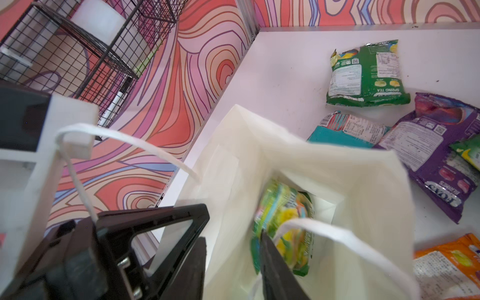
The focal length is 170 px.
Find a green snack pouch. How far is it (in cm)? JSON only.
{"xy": [365, 82], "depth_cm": 34.3}
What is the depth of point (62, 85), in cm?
32.3
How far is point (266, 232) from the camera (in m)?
0.223
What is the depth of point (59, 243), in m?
0.094
